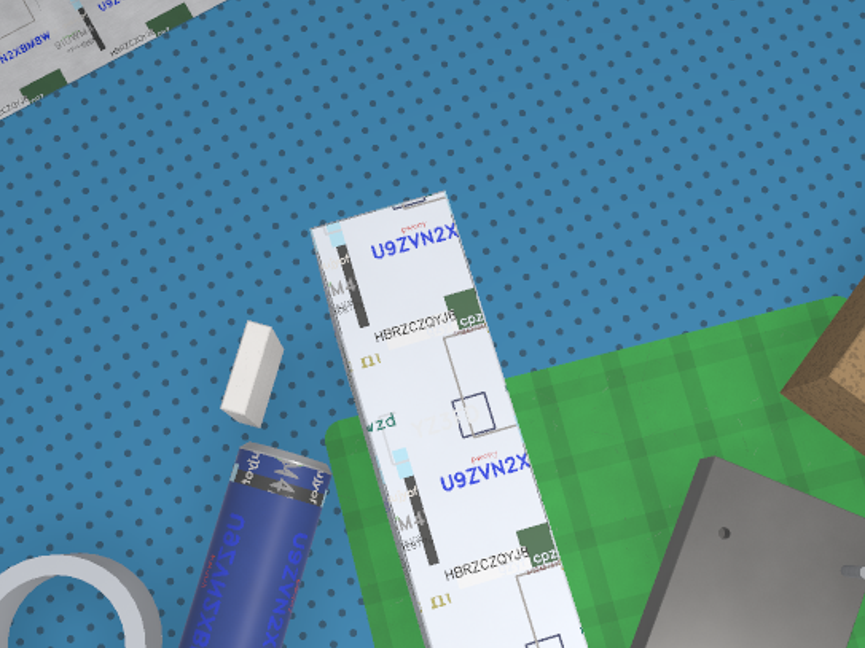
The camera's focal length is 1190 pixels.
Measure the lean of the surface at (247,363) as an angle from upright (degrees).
90 deg

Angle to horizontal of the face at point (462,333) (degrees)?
0 deg

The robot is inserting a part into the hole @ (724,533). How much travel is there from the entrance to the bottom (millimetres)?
10 mm

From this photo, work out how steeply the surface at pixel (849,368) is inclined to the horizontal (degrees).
1 deg

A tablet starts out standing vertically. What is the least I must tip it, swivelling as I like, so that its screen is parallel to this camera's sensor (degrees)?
80 deg

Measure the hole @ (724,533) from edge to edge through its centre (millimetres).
6 mm

